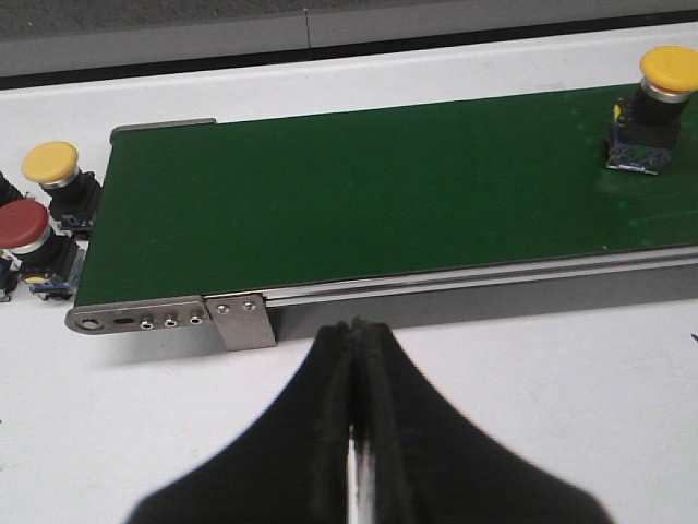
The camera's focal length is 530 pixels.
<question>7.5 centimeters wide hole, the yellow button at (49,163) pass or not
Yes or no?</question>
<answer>Yes</answer>
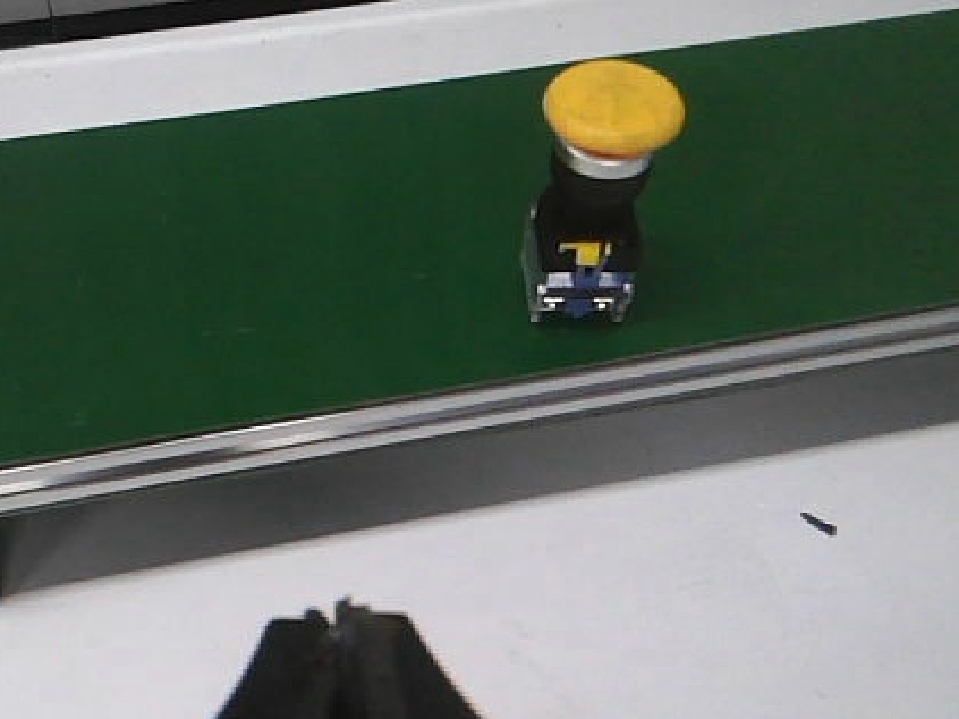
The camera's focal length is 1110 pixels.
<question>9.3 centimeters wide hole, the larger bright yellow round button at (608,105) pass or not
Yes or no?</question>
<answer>Yes</answer>
